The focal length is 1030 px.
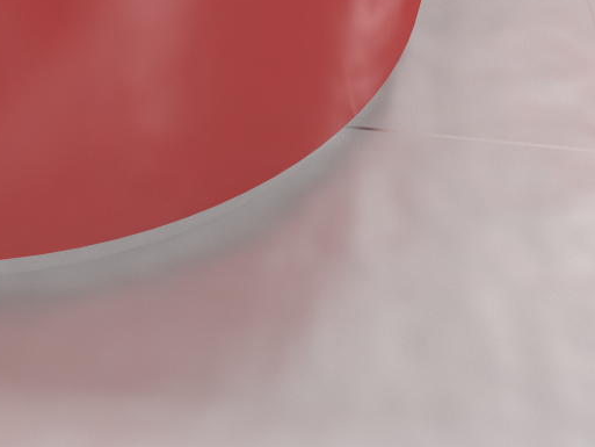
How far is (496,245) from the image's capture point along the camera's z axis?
224 centimetres

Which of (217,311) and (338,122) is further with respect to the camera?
(338,122)

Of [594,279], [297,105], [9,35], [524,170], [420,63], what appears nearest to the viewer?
[9,35]

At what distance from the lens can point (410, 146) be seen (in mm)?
2408

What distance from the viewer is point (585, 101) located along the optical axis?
102 inches

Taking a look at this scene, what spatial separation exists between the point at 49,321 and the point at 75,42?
608 mm

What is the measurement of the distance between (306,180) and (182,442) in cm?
71

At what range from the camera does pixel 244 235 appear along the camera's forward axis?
2.16 metres

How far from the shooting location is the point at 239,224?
2.18 meters

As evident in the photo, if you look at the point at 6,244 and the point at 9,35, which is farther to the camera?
the point at 6,244

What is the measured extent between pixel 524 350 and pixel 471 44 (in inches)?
37.2

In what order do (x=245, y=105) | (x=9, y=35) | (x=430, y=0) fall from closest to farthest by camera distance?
(x=9, y=35) → (x=245, y=105) → (x=430, y=0)

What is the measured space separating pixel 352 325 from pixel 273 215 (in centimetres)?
32

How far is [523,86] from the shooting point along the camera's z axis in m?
2.61

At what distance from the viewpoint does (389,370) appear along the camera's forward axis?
6.52 ft

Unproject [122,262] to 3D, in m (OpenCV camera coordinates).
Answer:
(-0.35, 0.08, 2.06)

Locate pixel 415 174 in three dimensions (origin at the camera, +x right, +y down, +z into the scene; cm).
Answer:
(26, -11, 235)

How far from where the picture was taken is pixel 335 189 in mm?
2284

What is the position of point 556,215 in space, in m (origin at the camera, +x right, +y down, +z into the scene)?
(0.57, -0.02, 2.33)

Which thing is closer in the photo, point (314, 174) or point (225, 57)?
point (225, 57)

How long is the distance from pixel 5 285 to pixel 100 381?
29 centimetres

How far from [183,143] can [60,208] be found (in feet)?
0.84

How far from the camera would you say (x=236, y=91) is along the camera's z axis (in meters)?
1.86
